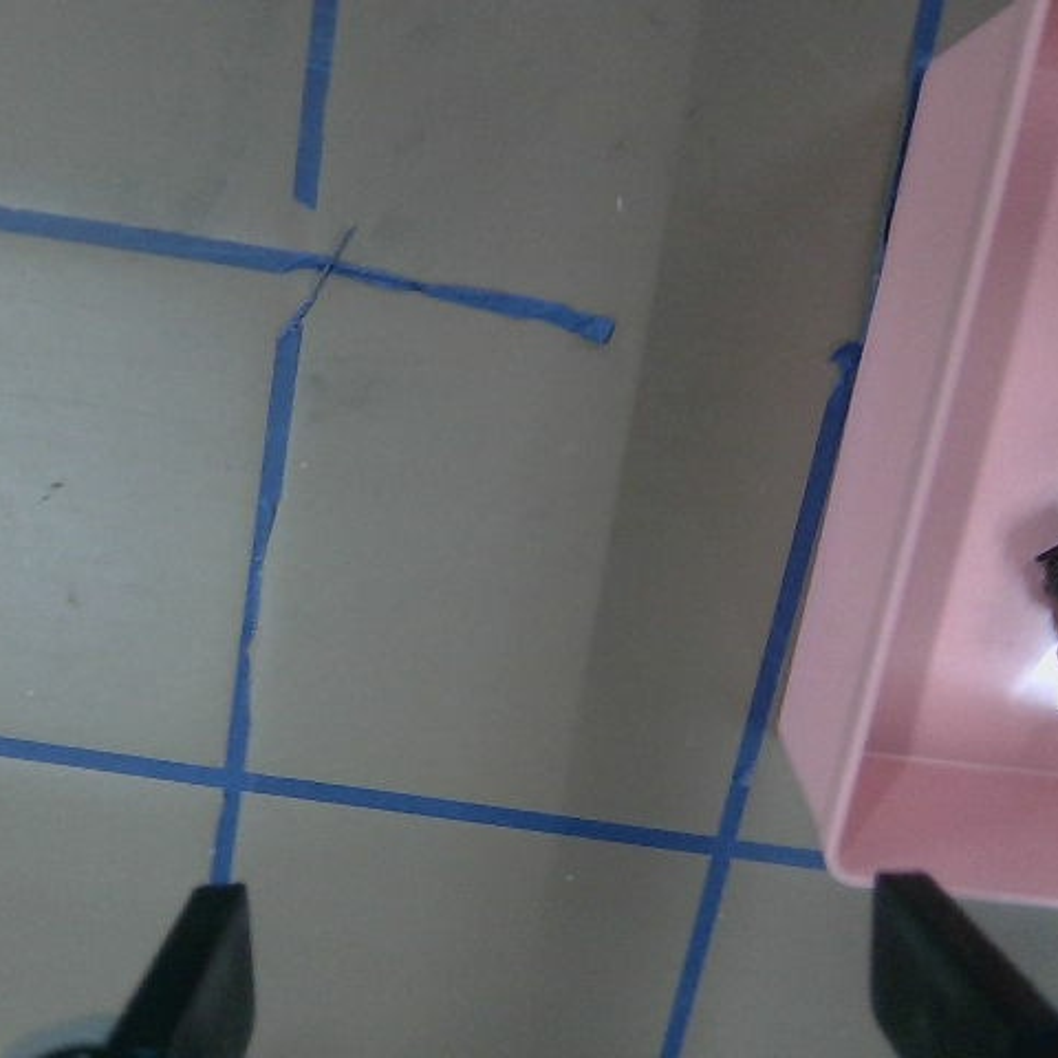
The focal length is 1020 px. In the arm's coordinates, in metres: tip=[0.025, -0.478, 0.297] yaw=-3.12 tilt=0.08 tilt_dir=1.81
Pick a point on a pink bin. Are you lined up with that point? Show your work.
Pink bin: pixel (1015, 413)
Where the gripper would land: (499, 543)
Offset right in the image ≈ 0.223 m
Offset up in the image ≈ 0.051 m
Image right, in the arm's axes = (cos(yaw), sin(yaw)) = (cos(-3.12), sin(-3.12)) = (-1.000, -0.022)
Image up, in the arm's axes = (-sin(yaw), cos(yaw)) = (0.022, -1.000)
Move = offset right · image right + offset up · image up = 0.223 · (-1.000, -0.022) + 0.051 · (0.022, -1.000) = (-0.222, -0.056) m
Target = tip + move = (0.025, -0.478) + (-0.222, -0.056) = (-0.197, -0.534) m
Length of the move = √((-0.222)² + (-0.056)²) = 0.229 m
Lined up (within 0.02 m)? 0.229 ≥ 0.02, so no
